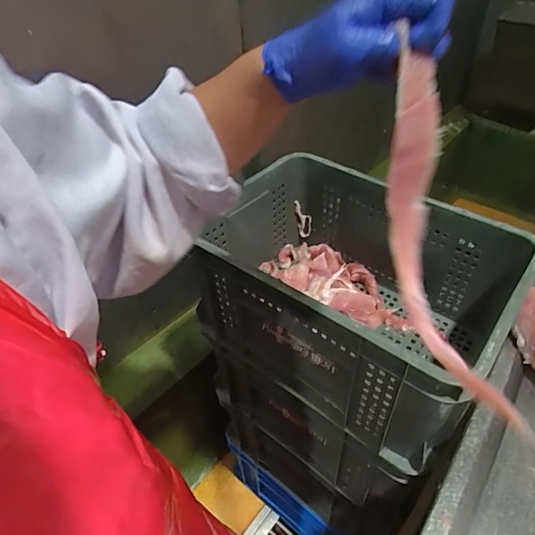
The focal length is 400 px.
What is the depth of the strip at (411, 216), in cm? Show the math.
Edges: (400, 19), (505, 419)
Physical size ≈ 30.7 cm
Size in the image = sqrt((505 - 400)^2 + (419 - 19)^2) = 414 px
Depth = focal length * physical size / size in the image = 400 * 30.7 / 414 = 29.7 cm
